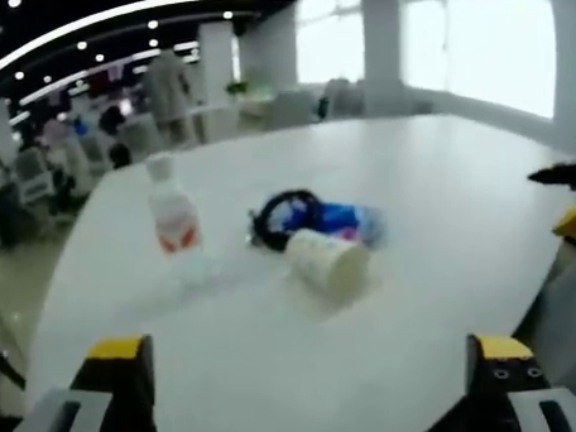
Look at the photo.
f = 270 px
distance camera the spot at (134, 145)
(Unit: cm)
192 centimetres

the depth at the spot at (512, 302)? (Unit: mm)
245 millimetres

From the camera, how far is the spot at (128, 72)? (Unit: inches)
93 inches

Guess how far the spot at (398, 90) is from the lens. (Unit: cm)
167 centimetres

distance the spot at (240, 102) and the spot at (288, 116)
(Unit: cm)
186 centimetres

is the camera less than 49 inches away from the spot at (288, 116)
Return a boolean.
false

